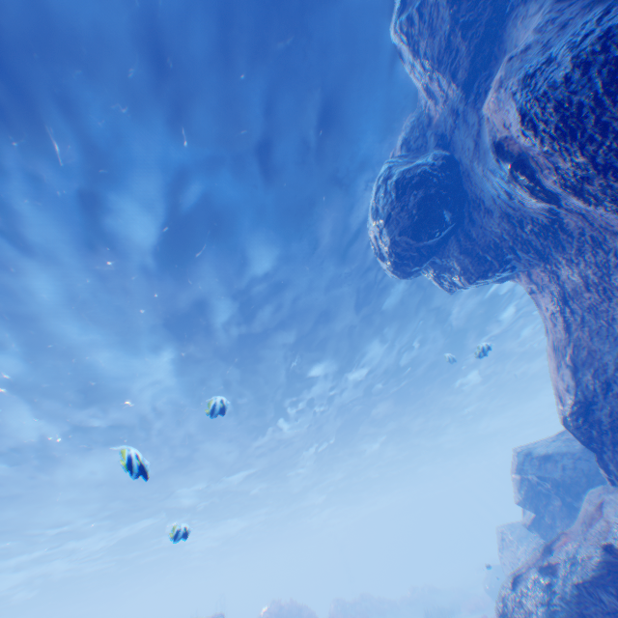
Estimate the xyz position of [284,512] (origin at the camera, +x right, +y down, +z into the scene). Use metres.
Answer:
(-3.18, 26.21, 39.84)

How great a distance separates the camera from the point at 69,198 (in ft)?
26.0

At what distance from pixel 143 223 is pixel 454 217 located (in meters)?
8.35

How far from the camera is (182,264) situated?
1024cm

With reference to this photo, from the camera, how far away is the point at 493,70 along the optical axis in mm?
5730

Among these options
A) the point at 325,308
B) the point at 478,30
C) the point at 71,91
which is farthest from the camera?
the point at 325,308

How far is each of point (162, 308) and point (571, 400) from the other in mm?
11977

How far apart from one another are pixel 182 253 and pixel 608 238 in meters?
10.3

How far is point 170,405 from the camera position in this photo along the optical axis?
15625 millimetres

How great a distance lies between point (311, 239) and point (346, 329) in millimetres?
6047

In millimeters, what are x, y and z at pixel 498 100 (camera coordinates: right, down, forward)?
(2854, -3130, 4648)

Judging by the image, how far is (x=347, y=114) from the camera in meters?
8.55

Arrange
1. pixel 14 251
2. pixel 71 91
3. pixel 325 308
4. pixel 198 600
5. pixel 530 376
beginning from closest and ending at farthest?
pixel 71 91
pixel 14 251
pixel 325 308
pixel 530 376
pixel 198 600

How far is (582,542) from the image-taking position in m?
5.96

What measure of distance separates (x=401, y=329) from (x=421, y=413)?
15.3 m

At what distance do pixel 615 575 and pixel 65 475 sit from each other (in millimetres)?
22854

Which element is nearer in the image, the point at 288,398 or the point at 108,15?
the point at 108,15

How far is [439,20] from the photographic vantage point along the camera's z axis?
19.2 feet

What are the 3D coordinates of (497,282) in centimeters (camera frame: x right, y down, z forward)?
(523, -74, 856)

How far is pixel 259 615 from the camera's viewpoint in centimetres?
2173

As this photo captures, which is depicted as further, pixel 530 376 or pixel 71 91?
pixel 530 376

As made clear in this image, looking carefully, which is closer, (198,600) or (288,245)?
(288,245)

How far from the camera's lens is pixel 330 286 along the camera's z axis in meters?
13.1
